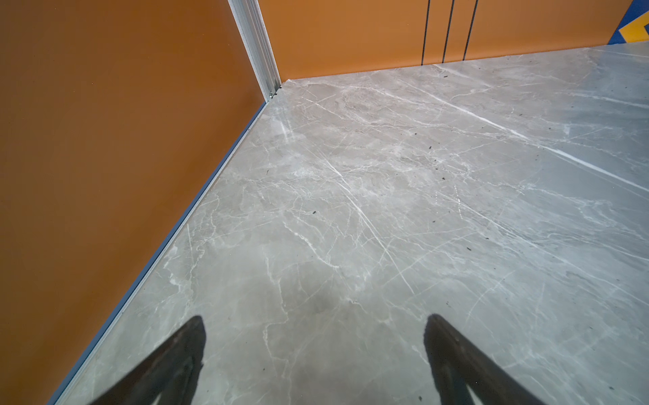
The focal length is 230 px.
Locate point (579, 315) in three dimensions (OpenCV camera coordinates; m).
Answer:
(0.178, 0.074, 0.154)

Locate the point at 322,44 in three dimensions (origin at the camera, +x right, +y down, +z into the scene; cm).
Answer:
(1.0, -31.2, 48.9)

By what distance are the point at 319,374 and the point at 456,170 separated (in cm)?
23.5

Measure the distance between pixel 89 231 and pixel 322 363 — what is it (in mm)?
275

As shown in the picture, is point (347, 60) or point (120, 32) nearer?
point (120, 32)

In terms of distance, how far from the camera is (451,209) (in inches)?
8.93

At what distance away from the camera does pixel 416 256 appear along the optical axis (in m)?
0.20

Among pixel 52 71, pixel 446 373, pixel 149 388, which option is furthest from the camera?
pixel 52 71

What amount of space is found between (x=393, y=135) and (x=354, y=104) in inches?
4.61

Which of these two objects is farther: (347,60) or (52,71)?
(347,60)

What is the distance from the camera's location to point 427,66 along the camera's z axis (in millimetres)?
431

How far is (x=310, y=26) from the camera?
1.544ft

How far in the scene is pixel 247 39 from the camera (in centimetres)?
48.3

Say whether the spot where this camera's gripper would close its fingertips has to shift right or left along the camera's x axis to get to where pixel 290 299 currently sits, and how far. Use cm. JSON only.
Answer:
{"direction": "left", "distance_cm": 2.4}

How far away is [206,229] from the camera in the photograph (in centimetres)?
28.2

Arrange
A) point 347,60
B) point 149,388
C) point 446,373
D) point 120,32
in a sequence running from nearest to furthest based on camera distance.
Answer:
1. point 149,388
2. point 446,373
3. point 120,32
4. point 347,60

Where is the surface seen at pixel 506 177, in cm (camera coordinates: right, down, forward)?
(19.6, -2.2, 23.7)

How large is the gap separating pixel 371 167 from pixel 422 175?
6.0cm

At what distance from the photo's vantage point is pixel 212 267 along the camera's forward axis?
0.24 m

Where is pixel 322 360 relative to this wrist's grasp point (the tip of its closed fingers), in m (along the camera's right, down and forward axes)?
(0.004, 0.062, 0.076)

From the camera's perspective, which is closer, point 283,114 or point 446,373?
point 446,373

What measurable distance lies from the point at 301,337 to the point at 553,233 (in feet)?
0.74

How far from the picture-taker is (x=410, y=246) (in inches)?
8.33

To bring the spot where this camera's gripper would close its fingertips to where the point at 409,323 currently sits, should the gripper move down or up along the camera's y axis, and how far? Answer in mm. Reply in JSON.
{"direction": "down", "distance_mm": 37}

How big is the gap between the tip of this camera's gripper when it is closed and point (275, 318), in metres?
0.12

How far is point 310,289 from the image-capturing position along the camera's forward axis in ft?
0.68

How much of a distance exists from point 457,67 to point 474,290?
1.283 feet
